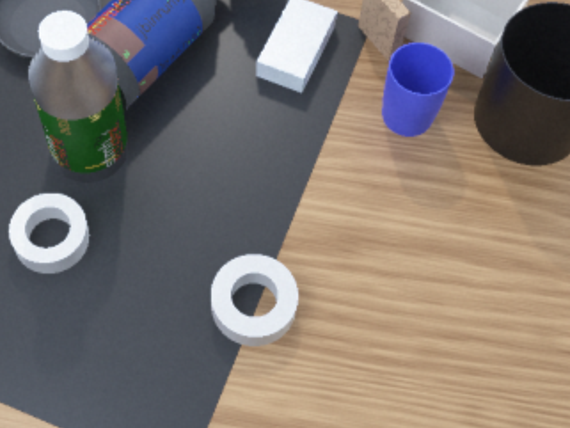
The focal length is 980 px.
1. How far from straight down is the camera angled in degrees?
26
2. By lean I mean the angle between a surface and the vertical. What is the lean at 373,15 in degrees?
0
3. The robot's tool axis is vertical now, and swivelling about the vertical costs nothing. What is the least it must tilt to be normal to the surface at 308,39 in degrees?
1
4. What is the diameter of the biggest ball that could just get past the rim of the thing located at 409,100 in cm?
4.4
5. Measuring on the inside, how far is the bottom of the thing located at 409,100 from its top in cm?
6.0
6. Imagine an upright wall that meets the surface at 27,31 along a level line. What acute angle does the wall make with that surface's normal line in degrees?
0
